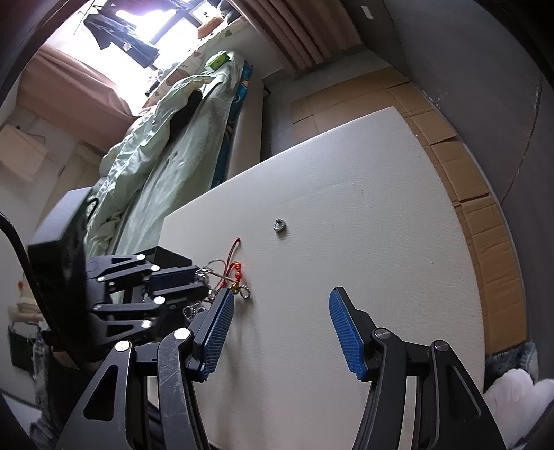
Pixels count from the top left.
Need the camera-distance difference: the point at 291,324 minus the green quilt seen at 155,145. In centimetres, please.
-44.0
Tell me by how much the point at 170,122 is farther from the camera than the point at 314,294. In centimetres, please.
43.8
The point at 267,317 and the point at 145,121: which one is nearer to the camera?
point at 267,317
